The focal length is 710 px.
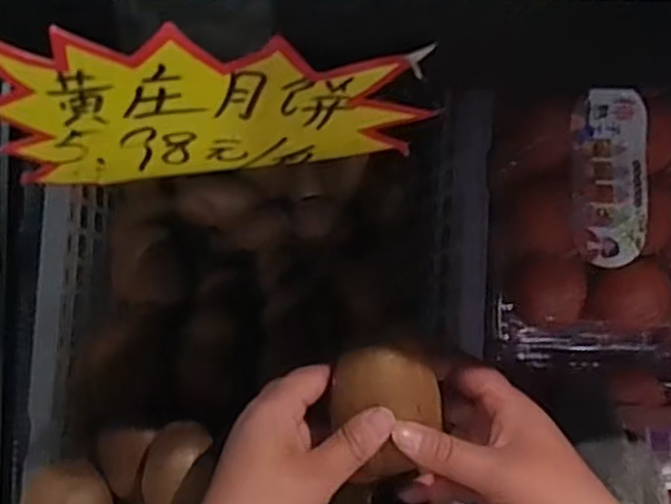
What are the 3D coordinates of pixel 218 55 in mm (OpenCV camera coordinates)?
(-36, -61, 217)

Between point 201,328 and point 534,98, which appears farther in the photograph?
point 534,98

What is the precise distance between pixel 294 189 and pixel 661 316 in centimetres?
31.5

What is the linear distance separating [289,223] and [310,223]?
1.8cm

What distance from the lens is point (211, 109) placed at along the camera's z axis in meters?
0.242

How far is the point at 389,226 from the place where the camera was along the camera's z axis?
61.9 cm

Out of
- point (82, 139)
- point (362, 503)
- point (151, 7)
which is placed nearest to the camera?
point (151, 7)

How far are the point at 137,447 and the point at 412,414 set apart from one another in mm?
193

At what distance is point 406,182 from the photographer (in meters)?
0.624

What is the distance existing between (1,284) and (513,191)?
48.9cm

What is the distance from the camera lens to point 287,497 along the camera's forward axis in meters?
0.332

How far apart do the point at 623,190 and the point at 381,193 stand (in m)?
0.189

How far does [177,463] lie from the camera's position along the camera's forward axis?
1.414ft

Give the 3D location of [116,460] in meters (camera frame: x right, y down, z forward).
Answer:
(-0.146, 0.139, 0.461)

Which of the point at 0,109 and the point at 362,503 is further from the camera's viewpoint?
the point at 362,503

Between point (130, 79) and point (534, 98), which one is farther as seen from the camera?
point (534, 98)

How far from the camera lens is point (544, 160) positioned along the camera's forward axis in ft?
1.832

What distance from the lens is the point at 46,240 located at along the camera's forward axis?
493 millimetres

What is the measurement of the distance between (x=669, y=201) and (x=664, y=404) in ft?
0.502

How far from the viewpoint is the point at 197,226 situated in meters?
0.619

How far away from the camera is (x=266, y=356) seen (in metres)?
0.475

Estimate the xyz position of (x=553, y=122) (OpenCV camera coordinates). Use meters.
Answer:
(0.162, -0.097, 0.556)

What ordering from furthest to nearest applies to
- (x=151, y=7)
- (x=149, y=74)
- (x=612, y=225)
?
(x=612, y=225) → (x=149, y=74) → (x=151, y=7)
